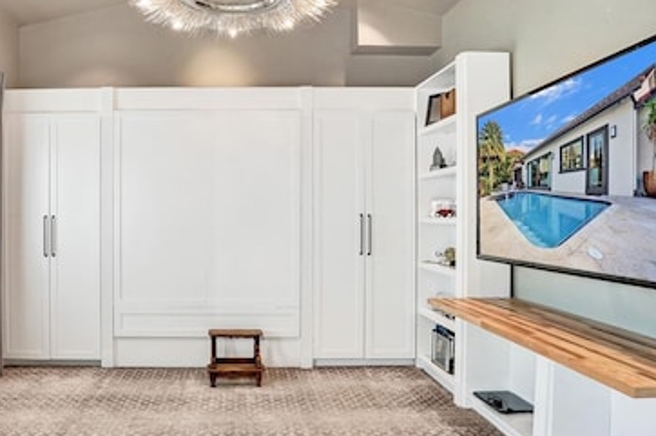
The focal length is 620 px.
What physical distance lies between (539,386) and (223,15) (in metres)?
2.31

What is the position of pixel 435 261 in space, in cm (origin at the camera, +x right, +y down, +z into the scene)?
(77, 32, 476)

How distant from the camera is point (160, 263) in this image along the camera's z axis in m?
4.73

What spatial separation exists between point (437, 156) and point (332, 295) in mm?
1321

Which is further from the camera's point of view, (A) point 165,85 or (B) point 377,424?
(A) point 165,85

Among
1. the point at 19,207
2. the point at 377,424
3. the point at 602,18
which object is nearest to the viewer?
the point at 602,18

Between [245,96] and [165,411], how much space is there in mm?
2418

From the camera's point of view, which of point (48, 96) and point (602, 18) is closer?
point (602, 18)

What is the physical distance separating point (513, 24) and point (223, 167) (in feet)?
7.36

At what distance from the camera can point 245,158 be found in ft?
15.8

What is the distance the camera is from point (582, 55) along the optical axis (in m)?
3.27

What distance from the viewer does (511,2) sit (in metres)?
4.00

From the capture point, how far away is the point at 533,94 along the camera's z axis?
127 inches

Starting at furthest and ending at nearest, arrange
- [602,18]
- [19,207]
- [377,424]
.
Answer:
[19,207] > [377,424] > [602,18]

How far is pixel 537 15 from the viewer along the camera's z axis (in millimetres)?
3695

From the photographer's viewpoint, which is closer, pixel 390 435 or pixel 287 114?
pixel 390 435

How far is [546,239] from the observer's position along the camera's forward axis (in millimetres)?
3101

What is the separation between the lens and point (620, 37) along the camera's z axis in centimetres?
299

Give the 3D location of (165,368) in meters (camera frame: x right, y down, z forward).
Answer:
(-1.28, 1.18, 4.76)

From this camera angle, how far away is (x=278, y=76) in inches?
211

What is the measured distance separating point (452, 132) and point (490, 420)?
1.97m

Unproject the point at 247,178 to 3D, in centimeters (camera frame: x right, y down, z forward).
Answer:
(-64, -31, 482)

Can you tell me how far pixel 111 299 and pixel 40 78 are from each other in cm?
208
